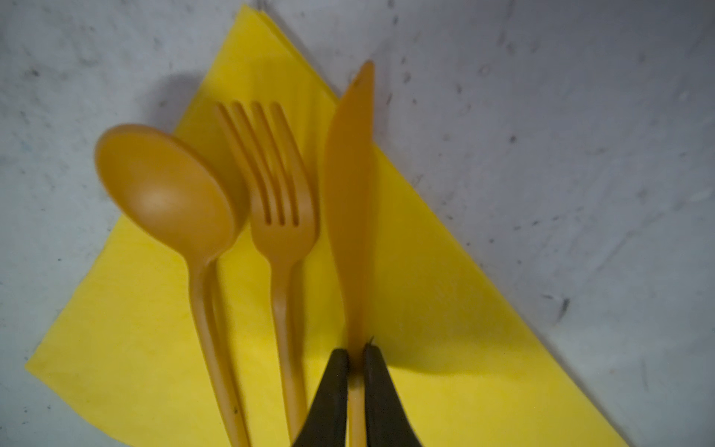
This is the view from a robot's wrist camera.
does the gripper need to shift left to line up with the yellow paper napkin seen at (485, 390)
No.
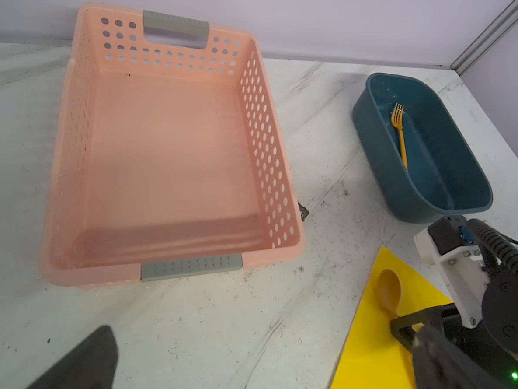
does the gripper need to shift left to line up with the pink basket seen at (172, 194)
Yes.
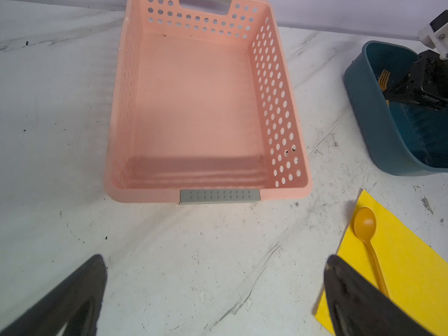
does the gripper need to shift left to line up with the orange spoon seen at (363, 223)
No.
